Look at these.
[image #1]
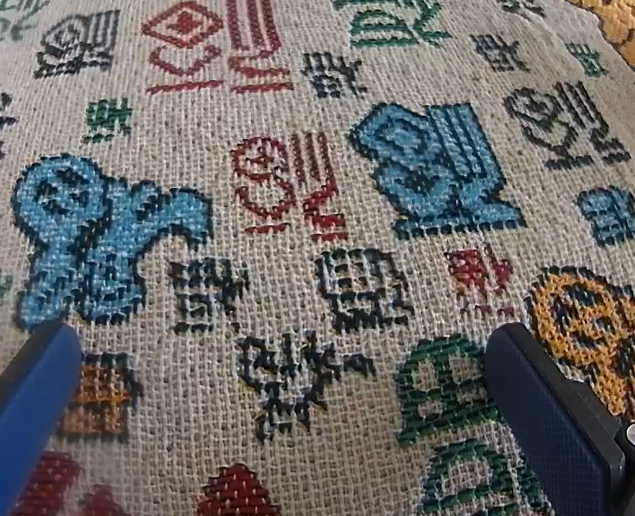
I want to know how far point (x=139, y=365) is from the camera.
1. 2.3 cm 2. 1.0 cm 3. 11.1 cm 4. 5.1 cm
3
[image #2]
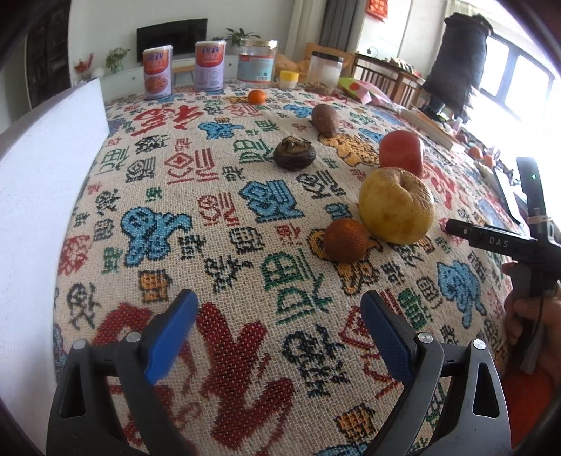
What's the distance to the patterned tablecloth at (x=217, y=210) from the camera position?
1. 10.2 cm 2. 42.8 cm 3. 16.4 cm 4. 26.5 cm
3
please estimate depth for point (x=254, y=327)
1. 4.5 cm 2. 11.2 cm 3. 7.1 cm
2
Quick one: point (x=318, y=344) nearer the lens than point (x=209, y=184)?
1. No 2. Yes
2
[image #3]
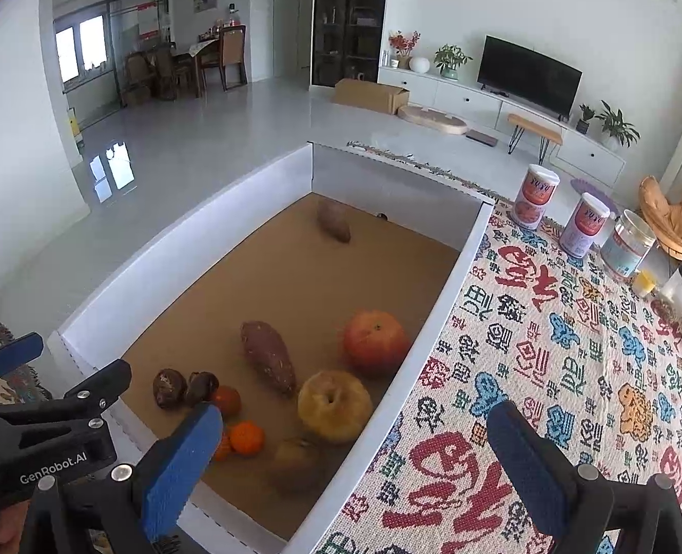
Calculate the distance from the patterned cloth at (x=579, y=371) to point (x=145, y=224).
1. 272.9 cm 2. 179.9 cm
2
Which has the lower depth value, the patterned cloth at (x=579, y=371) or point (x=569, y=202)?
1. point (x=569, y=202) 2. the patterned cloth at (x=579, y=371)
2
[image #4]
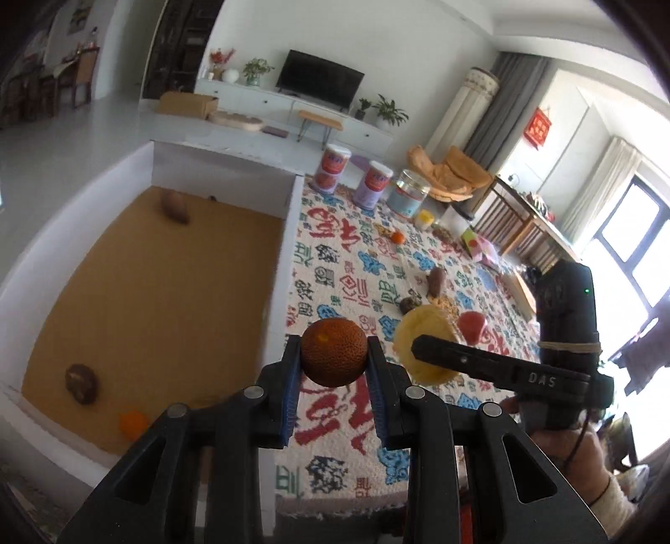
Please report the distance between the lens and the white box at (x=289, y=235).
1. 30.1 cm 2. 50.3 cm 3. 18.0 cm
1
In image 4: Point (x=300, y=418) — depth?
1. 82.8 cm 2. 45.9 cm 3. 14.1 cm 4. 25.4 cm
4
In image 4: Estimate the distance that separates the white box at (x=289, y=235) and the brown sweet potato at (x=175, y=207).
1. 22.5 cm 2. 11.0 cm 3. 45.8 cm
1
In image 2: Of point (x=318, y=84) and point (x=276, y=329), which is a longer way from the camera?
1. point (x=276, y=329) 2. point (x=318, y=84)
2
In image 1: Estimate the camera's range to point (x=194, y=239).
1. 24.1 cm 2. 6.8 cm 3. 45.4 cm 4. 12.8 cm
4
